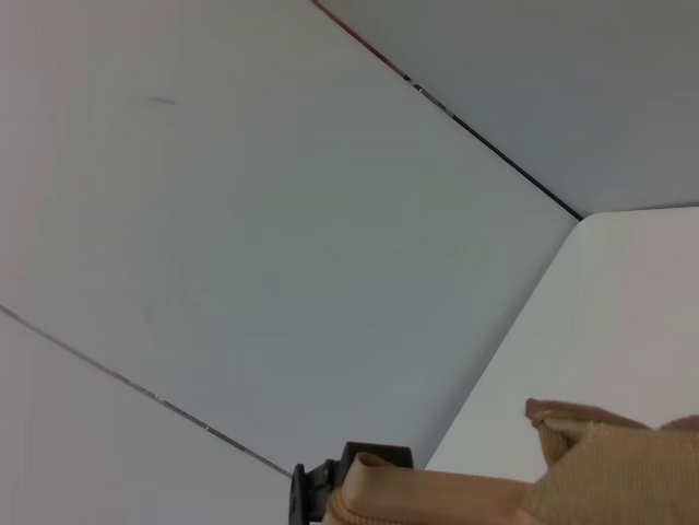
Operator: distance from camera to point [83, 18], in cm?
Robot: Around 60.2 centimetres
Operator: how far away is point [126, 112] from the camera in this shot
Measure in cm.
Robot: Around 61.8 centimetres
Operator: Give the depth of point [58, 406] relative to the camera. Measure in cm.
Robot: Around 62.0 centimetres
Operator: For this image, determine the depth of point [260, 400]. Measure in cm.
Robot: Around 67.4 centimetres
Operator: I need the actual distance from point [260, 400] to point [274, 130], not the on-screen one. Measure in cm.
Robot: Around 27.2 centimetres
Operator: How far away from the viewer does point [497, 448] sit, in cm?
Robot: Around 60.6 centimetres
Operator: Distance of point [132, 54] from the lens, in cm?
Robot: Around 61.6 centimetres
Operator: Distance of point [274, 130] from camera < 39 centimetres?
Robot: No
